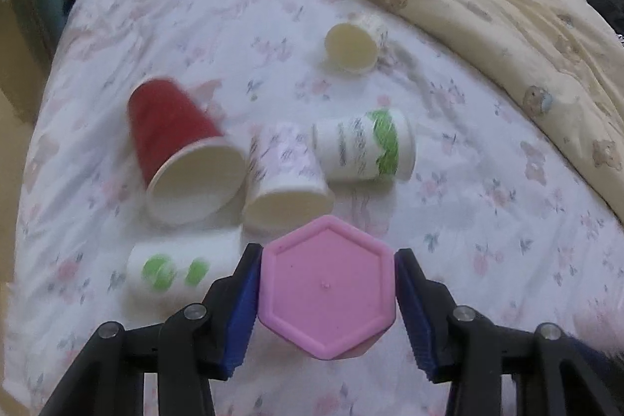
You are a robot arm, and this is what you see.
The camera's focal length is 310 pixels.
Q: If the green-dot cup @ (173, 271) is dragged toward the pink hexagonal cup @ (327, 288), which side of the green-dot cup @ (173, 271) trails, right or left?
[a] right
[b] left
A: b
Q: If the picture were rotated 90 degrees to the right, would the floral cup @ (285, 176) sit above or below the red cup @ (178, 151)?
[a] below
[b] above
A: a
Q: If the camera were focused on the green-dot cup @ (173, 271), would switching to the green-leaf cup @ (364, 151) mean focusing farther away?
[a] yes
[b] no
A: a
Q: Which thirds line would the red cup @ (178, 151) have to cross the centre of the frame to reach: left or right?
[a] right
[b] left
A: a
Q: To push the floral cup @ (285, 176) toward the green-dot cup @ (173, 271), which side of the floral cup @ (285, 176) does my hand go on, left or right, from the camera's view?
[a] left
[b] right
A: b
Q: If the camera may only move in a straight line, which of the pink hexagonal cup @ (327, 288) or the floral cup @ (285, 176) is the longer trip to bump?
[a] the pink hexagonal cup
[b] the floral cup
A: b
